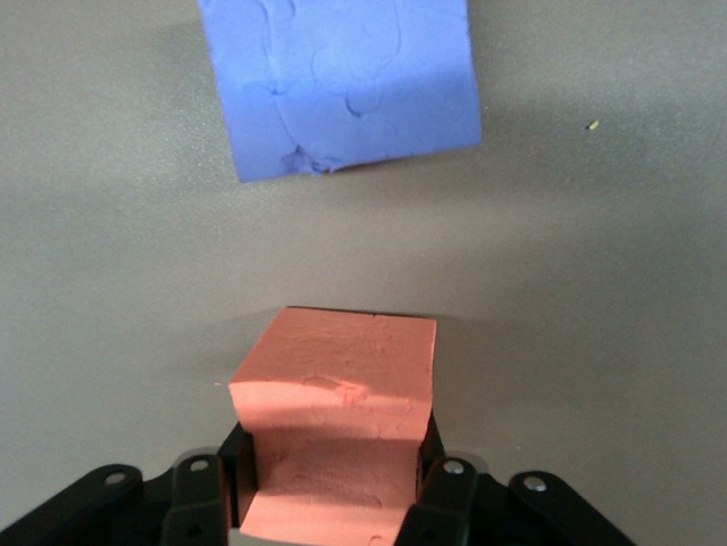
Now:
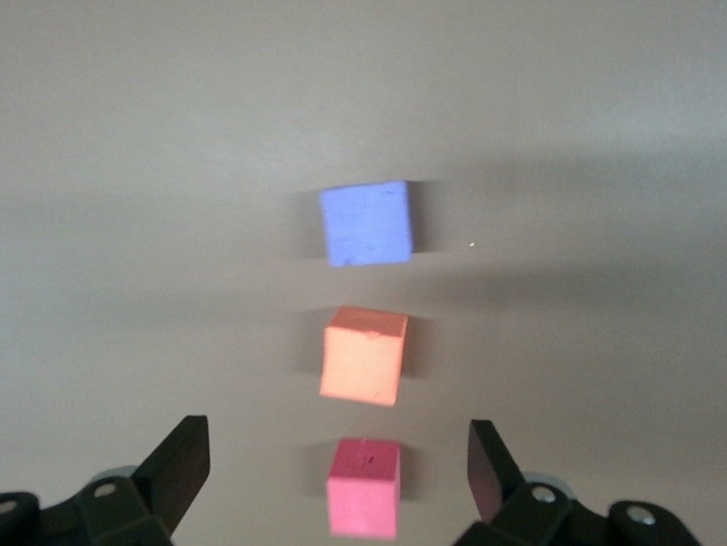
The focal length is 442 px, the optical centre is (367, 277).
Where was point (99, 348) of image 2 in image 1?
out of view
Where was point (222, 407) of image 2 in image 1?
hidden
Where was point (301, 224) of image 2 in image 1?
[185, 110]
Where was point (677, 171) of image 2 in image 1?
out of view
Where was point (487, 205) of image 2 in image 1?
[636, 19]
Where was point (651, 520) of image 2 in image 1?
on the gripper
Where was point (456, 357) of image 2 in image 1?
[552, 386]
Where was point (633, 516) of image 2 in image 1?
on the gripper
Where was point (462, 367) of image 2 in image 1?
[566, 405]
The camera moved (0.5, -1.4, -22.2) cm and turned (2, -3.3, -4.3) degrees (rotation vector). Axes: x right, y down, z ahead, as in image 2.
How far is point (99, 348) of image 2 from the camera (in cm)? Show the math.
Match in image 1: out of view, so can't triangulate
Depth ≈ 44.8 cm
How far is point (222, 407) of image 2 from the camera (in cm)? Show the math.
Match in image 1: hidden, so can't triangulate
Depth ≈ 44.7 cm
